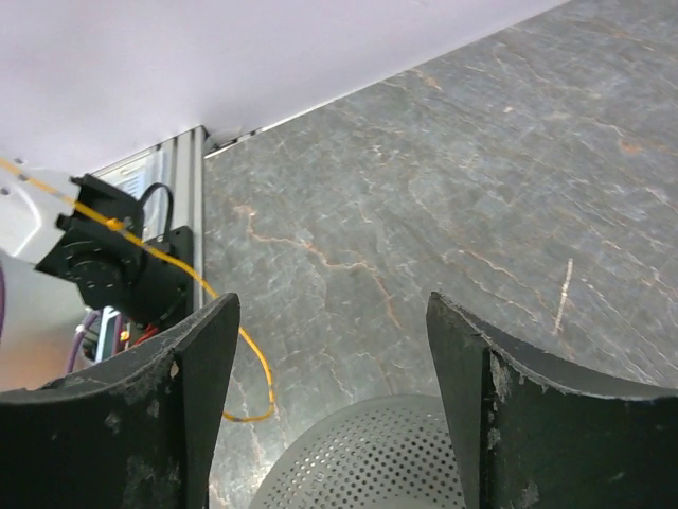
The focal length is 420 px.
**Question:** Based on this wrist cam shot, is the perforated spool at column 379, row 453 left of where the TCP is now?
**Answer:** No.

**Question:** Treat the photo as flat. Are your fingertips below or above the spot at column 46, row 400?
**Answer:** Above.

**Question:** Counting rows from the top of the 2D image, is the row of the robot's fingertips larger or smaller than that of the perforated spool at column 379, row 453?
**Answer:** Smaller.

